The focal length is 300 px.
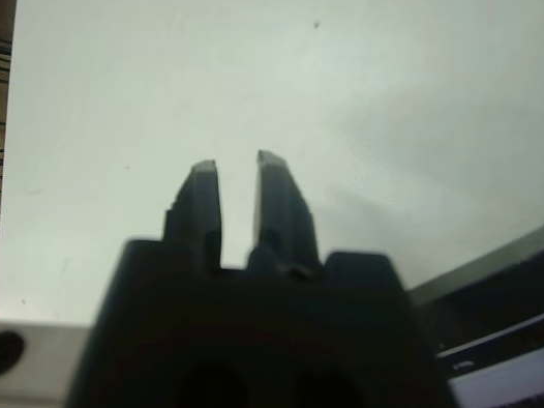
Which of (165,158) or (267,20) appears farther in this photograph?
(165,158)

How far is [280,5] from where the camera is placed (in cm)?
15.9

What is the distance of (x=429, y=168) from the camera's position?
0.133m

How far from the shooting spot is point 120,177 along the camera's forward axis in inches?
9.58

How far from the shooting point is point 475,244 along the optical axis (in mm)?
128

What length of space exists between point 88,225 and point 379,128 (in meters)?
0.267

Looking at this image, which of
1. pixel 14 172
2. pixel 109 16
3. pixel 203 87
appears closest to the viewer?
pixel 203 87

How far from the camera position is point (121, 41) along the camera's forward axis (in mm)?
228

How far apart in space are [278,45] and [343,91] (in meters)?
0.046

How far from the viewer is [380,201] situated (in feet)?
0.474

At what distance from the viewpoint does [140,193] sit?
0.761ft

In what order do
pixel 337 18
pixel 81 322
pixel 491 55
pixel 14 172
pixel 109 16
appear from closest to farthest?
pixel 491 55, pixel 337 18, pixel 109 16, pixel 81 322, pixel 14 172

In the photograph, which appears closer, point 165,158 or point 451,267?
point 451,267

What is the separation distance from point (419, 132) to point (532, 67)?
4.1cm

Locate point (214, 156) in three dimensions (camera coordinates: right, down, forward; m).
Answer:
(-0.036, -0.030, 0.190)

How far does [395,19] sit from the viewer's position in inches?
5.26

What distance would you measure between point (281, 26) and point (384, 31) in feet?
0.173

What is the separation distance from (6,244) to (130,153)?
0.332 metres

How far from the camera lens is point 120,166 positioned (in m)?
0.242

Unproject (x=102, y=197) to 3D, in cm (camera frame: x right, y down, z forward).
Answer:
(-15.2, -0.6, 26.0)

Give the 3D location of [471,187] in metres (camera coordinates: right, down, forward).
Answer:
(0.077, -0.006, 0.127)

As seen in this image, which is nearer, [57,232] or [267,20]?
[267,20]

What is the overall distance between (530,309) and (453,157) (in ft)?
0.200
